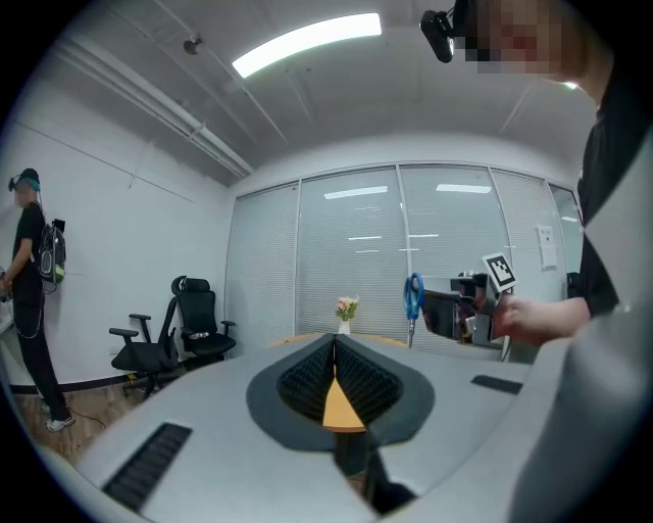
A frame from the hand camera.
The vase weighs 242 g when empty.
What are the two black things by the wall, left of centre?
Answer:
They are office chairs.
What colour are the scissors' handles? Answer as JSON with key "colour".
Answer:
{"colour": "blue"}
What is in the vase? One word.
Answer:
Flowers
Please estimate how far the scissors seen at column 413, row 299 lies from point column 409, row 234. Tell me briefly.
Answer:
Straight line: 4 ft.
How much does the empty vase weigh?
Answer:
The empty vase weighs 242 g.
